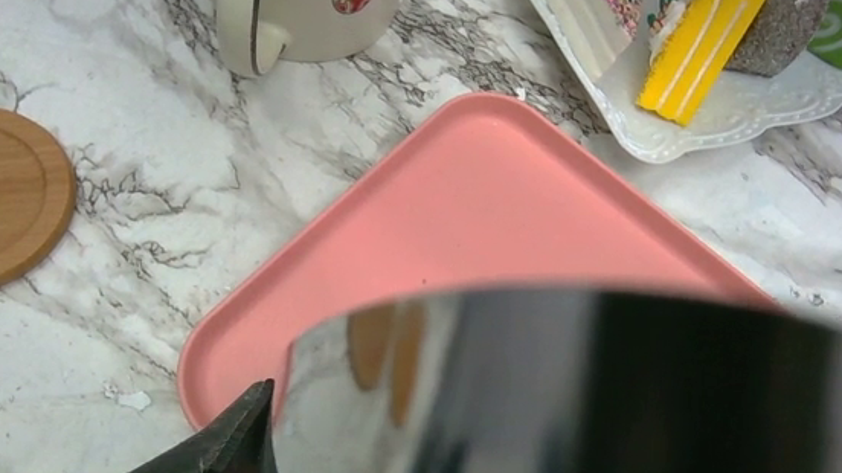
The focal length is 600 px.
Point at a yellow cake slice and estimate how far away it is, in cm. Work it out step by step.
Pixel: (702, 40)
Endpoints: (658, 22), (724, 63)
Span in pixels = √((724 - 658)² + (63 - 22)²) = 78 px
Real span ≈ 4.0 cm
Depth = focal length × real span / span in pixels = 600 × 4.0 / 78 = 30.8 cm
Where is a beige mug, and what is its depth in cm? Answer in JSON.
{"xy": [287, 3], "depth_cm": 27.0}
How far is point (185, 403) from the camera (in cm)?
23.3
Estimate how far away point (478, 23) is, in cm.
33.3
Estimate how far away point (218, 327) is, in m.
0.249
